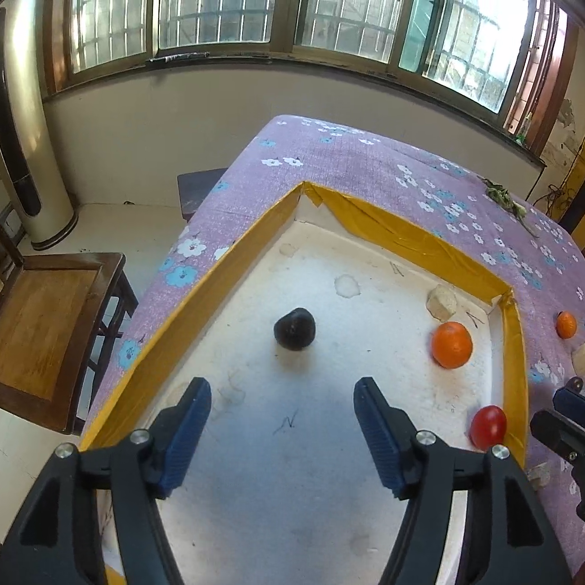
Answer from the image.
### When shrinking the frame from the left edge only, which survives the crop longest, the red fruit at (488,425) or the dark round fruit at (294,330)?
[A] the red fruit [B] the dark round fruit
[A] the red fruit

### If objects are stored in an array ordered by image column, with index 0 at the left, which gets index 0: the red fruit at (488,425) or the dark round fruit at (294,330)?
[A] the dark round fruit [B] the red fruit
[A] the dark round fruit

### Does a rightward nudge carry the orange at (451,344) away from the centre or toward the centre of the image?
[A] away from the centre [B] toward the centre
[A] away from the centre

